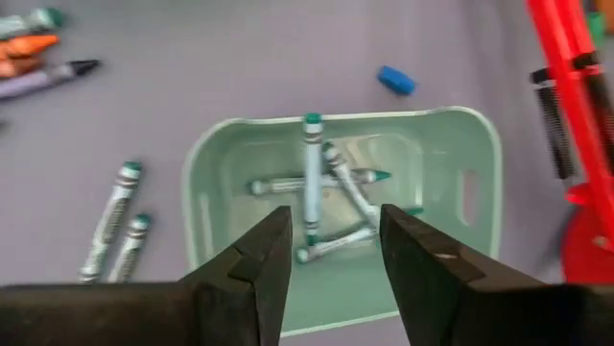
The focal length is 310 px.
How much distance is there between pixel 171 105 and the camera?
0.586 ft

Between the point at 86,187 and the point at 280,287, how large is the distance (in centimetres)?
15.0

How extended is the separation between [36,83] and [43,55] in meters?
0.016

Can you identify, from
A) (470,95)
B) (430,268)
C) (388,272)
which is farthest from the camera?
(470,95)

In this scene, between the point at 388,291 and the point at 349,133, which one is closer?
the point at 388,291

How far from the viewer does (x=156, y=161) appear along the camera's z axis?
0.595 feet

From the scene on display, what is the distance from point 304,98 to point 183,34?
0.078m

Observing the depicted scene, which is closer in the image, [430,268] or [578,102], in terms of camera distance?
[430,268]

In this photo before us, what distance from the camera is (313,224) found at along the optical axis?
192mm

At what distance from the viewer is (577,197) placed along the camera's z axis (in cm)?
18.5

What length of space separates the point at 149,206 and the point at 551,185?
0.960 ft

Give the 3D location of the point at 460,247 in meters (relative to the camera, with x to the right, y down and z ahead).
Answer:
(0.036, 0.018, 0.073)

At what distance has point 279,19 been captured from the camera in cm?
18.5

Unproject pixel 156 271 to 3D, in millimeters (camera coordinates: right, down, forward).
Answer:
(-91, 61, 190)

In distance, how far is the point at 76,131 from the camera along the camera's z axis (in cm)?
17.0

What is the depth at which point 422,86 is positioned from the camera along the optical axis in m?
0.210

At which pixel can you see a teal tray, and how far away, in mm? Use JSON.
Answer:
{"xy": [481, 153], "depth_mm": 165}

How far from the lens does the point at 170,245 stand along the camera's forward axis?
0.621 feet
